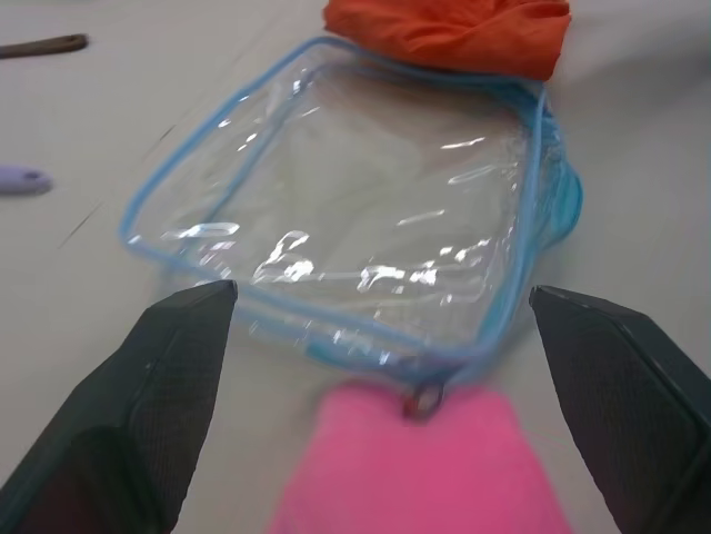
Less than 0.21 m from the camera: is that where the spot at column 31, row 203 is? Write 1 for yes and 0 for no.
0
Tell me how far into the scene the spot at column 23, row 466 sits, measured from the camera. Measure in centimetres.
I'd estimate 5.4 cm.
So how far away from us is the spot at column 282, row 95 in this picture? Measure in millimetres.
About 359 mm from the camera.
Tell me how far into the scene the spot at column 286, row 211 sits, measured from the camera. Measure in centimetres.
27.9 cm, roughly.
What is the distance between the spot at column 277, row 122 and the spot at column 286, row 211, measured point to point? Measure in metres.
Around 0.097 m, point to point.
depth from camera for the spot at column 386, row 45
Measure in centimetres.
Approximately 34.0 cm.
